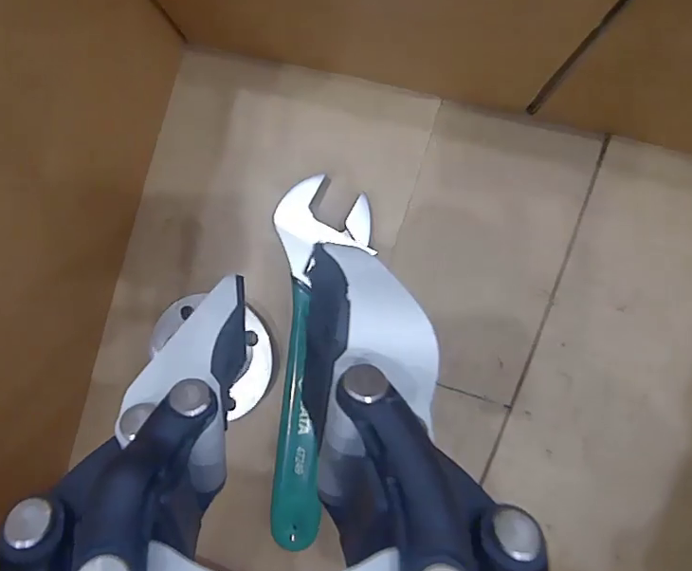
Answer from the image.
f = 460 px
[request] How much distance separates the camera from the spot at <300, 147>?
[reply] ~19.0 cm
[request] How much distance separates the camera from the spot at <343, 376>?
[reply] ~8.9 cm
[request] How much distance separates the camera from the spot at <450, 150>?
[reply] ~18.5 cm
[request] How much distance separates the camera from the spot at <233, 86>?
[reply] ~19.1 cm
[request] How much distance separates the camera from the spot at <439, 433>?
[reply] ~18.7 cm
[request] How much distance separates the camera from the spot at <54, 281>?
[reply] ~15.7 cm
